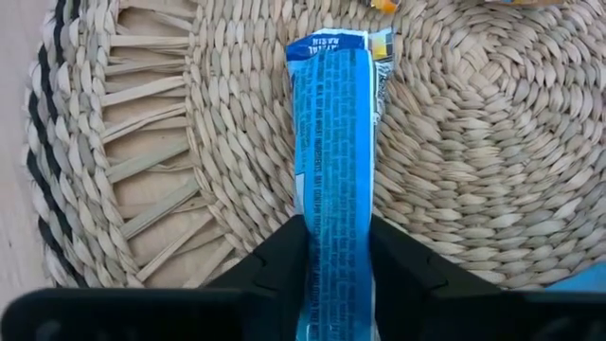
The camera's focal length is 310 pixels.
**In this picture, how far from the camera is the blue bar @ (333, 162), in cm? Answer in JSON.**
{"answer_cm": 9.8}

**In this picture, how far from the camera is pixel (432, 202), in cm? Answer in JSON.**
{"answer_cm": 11.5}

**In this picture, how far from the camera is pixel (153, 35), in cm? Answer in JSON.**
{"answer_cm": 13.8}

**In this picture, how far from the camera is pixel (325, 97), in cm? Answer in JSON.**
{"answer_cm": 10.4}

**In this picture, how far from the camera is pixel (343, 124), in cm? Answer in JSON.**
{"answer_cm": 10.1}

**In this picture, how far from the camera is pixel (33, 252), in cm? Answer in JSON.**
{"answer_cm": 12.5}

